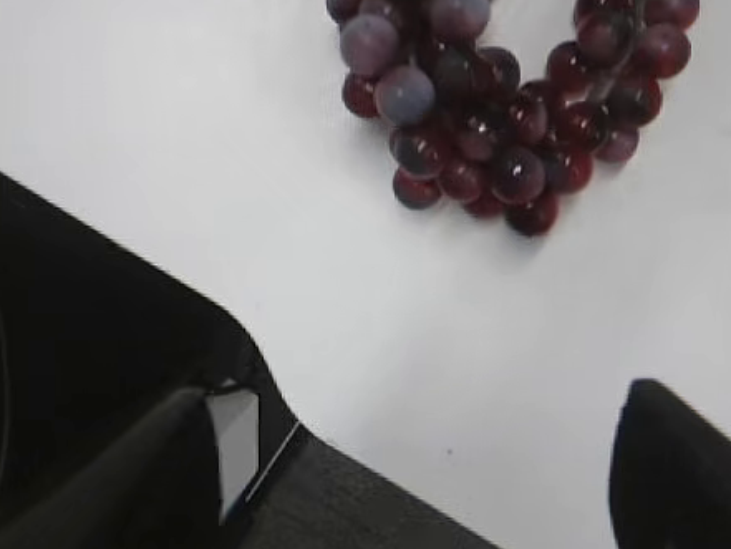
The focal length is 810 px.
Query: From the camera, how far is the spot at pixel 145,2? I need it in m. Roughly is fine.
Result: 0.29 m
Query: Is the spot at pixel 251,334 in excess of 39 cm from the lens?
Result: no
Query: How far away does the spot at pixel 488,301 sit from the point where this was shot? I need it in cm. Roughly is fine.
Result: 29 cm
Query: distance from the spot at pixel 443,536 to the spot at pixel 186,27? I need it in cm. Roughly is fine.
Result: 116 cm
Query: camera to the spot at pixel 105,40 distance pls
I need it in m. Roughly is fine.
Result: 0.29 m
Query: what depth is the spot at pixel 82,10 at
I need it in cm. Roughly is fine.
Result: 29 cm
